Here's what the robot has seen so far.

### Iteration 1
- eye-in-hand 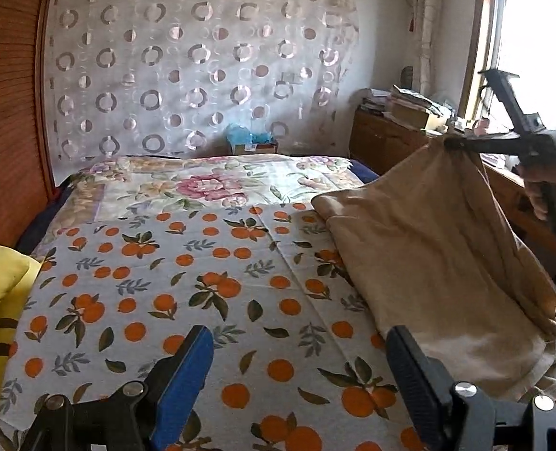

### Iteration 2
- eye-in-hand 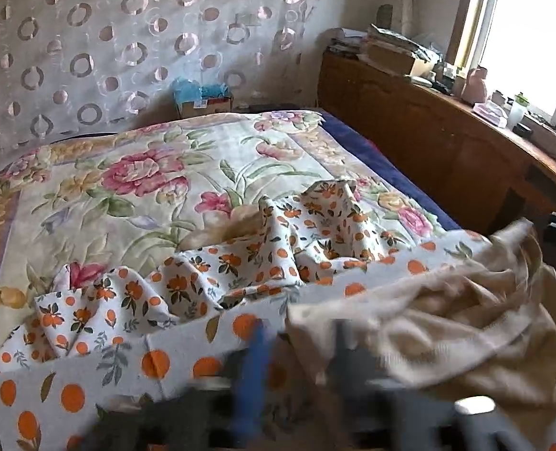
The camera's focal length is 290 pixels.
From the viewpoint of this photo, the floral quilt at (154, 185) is 74 centimetres away.
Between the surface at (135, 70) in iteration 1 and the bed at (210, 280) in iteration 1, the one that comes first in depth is the bed at (210, 280) in iteration 1.
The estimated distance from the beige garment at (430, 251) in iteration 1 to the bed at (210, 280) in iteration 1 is 25 centimetres.
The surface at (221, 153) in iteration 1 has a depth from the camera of 205 centimetres.
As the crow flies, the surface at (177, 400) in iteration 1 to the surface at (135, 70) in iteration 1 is 204 centimetres.
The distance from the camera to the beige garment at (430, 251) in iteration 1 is 31 centimetres.
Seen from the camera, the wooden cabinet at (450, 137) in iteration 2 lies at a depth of 115 centimetres.
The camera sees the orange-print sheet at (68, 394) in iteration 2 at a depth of 13 centimetres.
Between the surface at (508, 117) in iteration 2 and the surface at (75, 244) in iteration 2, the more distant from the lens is the surface at (508, 117) in iteration 2.
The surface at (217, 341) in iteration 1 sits 22 centimetres from the camera.
